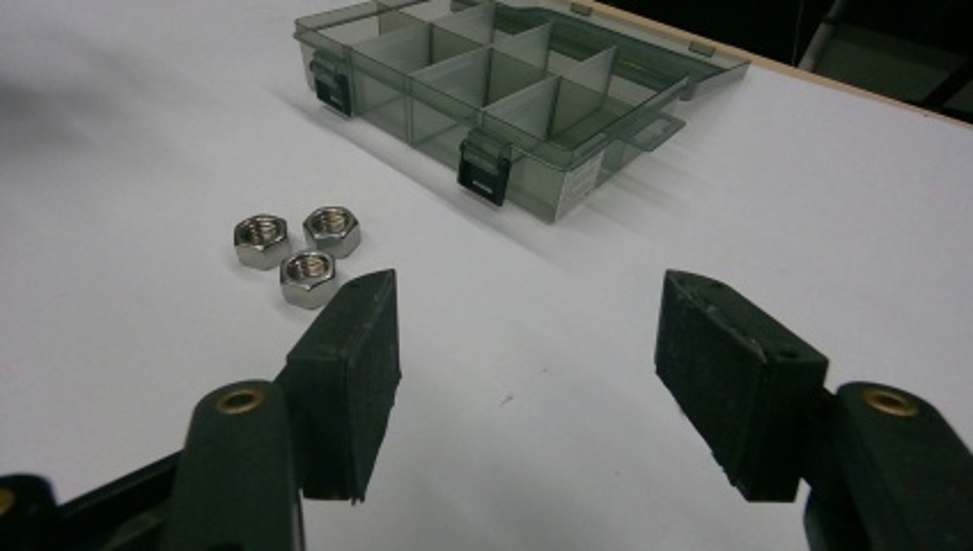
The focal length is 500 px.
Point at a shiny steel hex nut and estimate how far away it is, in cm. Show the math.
Position in the image: (308, 276)
Edge pixels: (309, 251), (309, 308)
Span in the image = 308 − 251 = 57 px
Actual span ≈ 2.3 cm
Depth = focal length × actual span / span in the image = 500 × 2.3 / 57 = 20.2 cm
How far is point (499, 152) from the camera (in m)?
0.226
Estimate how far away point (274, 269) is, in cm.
20.8
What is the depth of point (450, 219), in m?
0.241
